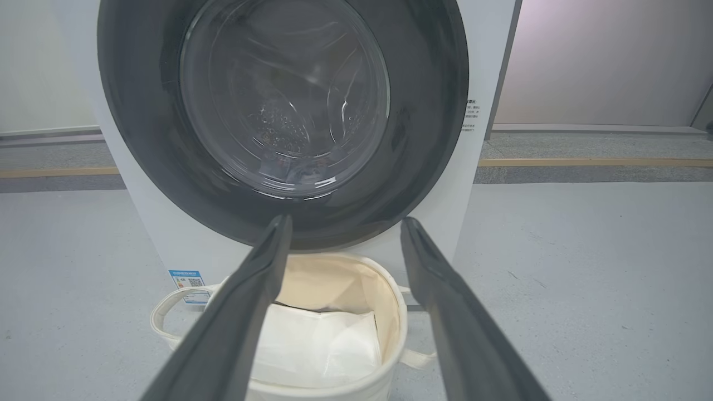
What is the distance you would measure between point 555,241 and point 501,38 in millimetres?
785

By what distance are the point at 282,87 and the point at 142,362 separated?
630mm

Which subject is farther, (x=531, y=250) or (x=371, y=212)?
(x=531, y=250)

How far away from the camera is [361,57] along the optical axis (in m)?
0.36

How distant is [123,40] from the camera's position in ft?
1.07

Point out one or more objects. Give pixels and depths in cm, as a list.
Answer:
- door (424, 112): 36.5 cm
- wooden strip (585, 162): 115.9 cm

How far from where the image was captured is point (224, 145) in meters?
0.46

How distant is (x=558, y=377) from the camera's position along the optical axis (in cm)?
51.1

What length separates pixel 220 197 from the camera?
0.45 m

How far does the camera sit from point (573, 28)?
1.19m

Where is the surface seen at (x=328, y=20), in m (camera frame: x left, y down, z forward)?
(0.033, -0.221, 0.341)

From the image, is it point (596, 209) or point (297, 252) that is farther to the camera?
point (596, 209)

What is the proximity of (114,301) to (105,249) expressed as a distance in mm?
281

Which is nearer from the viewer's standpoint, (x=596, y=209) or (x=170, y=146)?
(x=170, y=146)

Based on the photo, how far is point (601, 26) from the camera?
1179 mm

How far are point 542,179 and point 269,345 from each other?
1.29 metres

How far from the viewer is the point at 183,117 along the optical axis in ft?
1.36

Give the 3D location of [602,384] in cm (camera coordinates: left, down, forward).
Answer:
(-48.8, 37.3, 50.0)
